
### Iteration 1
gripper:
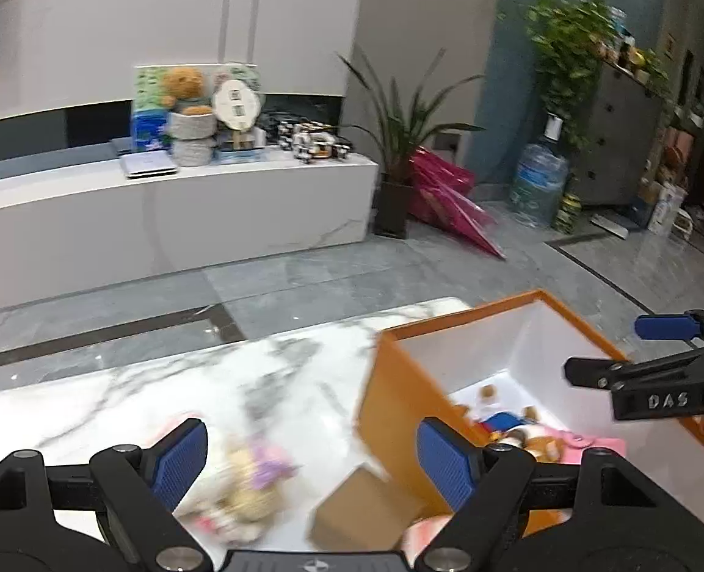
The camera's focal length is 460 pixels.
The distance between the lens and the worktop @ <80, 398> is 36.3 centimeters.
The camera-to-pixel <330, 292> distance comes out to 135.1 centimeters.
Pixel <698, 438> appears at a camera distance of 29.7 centimeters.

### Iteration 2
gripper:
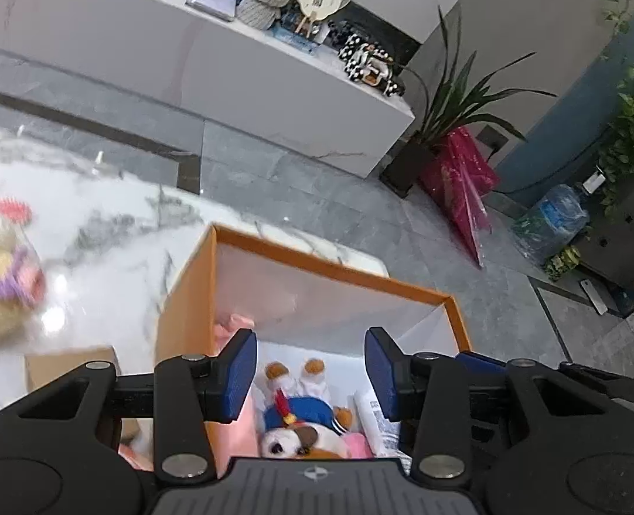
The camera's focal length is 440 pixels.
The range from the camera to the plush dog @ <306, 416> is 28.6 centimeters.
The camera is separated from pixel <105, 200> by 36.5 centimeters.

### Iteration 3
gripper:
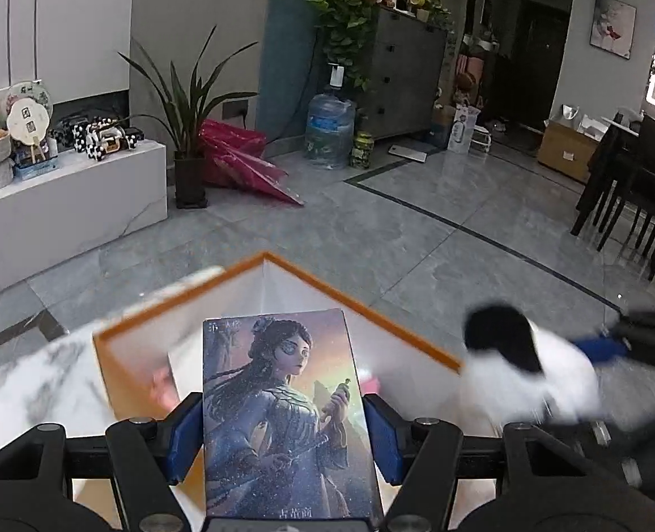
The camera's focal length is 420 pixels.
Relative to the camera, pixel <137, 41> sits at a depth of 135.4 centimeters.
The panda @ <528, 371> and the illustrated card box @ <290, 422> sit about 11.2 centimeters from each other.
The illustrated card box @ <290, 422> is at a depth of 12.2 centimeters.
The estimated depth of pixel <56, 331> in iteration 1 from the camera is 99.5 centimeters.
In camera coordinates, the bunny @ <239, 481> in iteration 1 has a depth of 26.0 centimeters.
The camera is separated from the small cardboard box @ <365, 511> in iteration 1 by 27.7 centimeters.
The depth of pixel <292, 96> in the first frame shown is 152.1 centimeters.
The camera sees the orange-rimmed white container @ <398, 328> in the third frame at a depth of 37.4 centimeters.
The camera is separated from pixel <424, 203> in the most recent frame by 209.3 centimeters.
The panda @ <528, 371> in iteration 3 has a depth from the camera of 17.0 centimeters.
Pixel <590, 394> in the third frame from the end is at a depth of 41.1 centimeters.
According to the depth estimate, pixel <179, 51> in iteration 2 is 108.1 centimeters from the camera.
